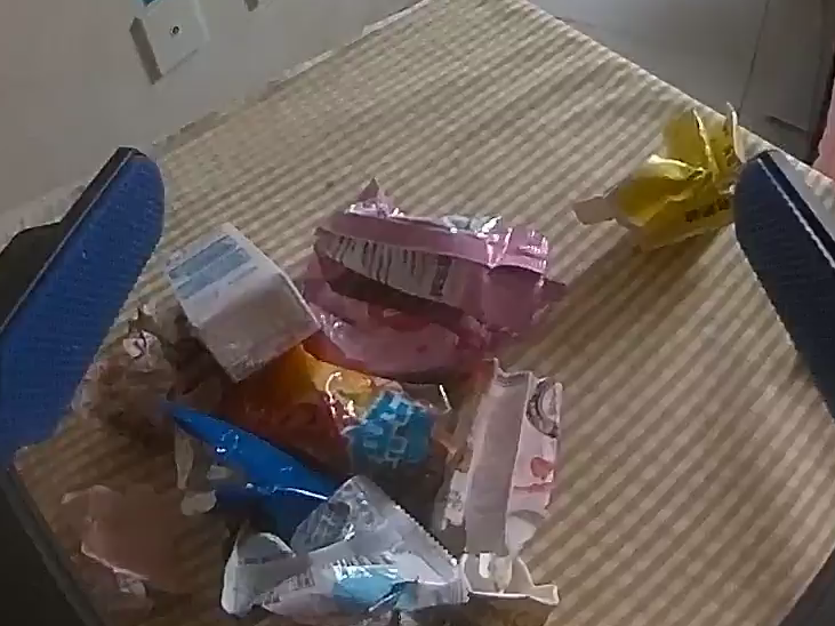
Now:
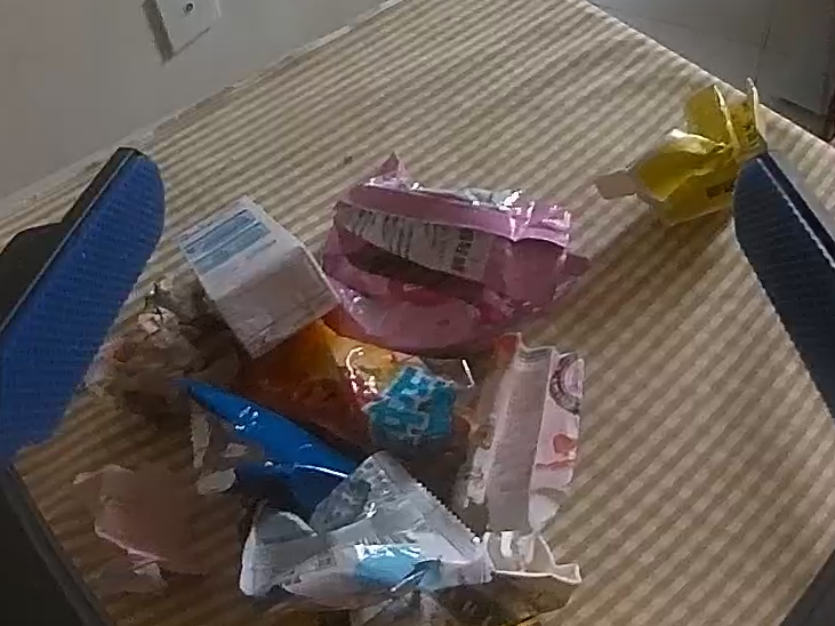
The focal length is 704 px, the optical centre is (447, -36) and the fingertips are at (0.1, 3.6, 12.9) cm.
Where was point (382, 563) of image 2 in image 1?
[360, 584]
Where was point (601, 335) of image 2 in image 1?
[581, 358]
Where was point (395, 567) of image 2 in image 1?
[373, 587]
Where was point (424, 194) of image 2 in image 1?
[403, 221]
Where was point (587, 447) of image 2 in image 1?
[567, 469]
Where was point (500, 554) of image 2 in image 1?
[478, 575]
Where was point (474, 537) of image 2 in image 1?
[451, 559]
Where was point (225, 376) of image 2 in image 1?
[208, 400]
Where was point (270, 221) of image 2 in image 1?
[251, 247]
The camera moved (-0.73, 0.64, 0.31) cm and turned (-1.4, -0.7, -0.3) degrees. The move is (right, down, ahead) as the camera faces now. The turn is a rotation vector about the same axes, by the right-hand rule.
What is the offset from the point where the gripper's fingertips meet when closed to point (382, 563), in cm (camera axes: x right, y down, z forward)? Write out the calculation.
Same point in image 1: (360, 584)
Lens distortion: too large to triangulate
Depth by eye ≈ 17.5 cm
Right of the camera ≈ -2.2 cm
Down from the camera ≈ 20.6 cm
Offset = (right, down, depth) - fingertips = (-2.2, 20.6, 17.5) - (0.1, 3.6, 12.9) = (-2.3, 17.0, 4.6) cm
If I closed now, would that point be between the fingertips? no
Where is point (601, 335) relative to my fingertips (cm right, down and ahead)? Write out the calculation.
Same point in image 1: (581, 358)
Lens distortion: too large to triangulate
Depth by eye ≈ 32.1 cm
Right of the camera ≈ 8.0 cm
Down from the camera ≈ 19.1 cm
Offset = (right, down, depth) - fingertips = (8.0, 19.1, 32.1) - (0.1, 3.6, 12.9) = (7.9, 15.5, 19.2) cm
If I closed now, would that point be between the fingertips? no
